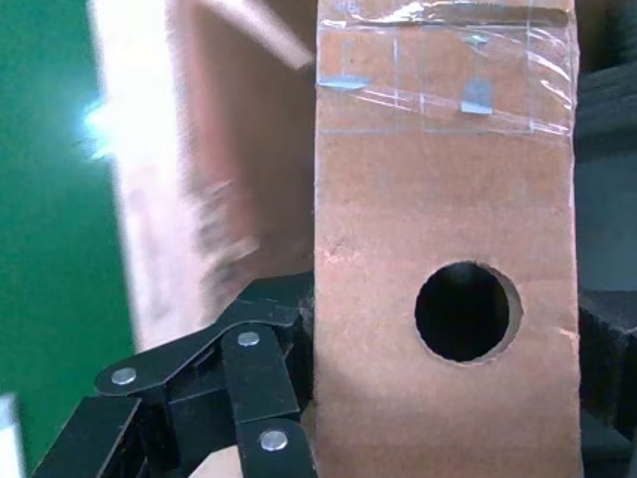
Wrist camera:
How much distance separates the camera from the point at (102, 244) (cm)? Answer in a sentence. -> As far as I can tell, the point at (102, 244) is 51.6 centimetres from the camera.
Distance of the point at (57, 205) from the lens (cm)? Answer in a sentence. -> From where the picture was taken, the point at (57, 205) is about 53.1 centimetres away.
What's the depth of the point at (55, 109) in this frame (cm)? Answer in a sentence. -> The range from the camera to the point at (55, 109) is 53.6 centimetres.
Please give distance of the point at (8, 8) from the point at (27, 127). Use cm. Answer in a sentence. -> Between the point at (8, 8) and the point at (27, 127), the distance is 10.2 centimetres.
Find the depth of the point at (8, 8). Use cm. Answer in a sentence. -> From the viewpoint of this photo, the point at (8, 8) is 55.5 centimetres away.
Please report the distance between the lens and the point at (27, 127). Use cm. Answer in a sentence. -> The point at (27, 127) has a depth from the camera of 54.3 centimetres.
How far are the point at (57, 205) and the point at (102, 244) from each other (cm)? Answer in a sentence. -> As the crow flies, the point at (57, 205) to the point at (102, 244) is 5.2 centimetres.
